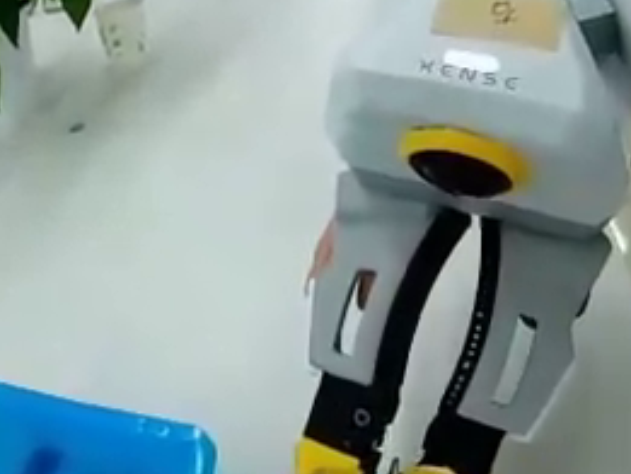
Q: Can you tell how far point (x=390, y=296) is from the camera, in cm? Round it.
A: 15
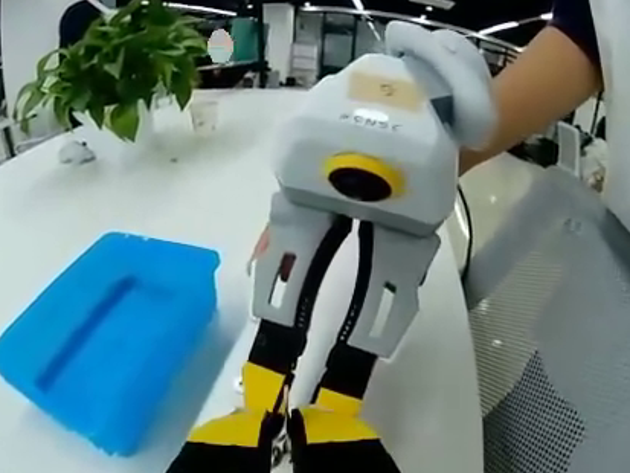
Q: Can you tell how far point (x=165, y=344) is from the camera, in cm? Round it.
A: 18
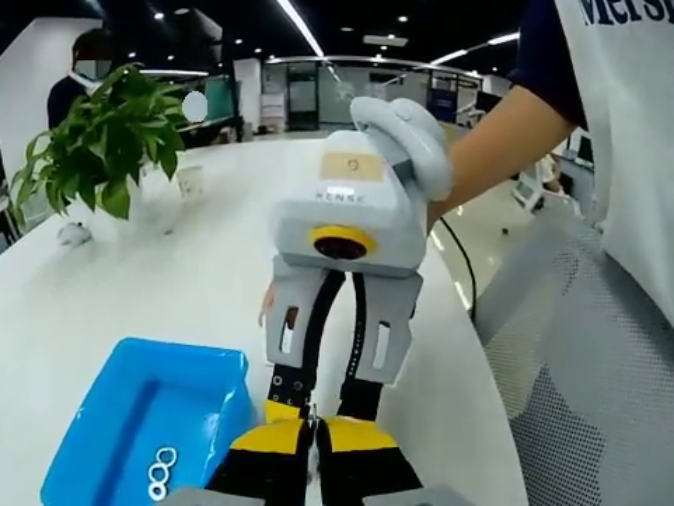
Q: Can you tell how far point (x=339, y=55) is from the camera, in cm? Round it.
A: 535
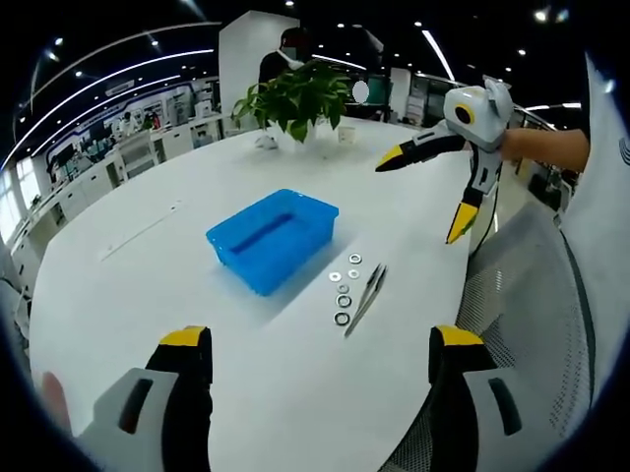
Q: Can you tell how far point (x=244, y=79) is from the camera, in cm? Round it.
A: 261
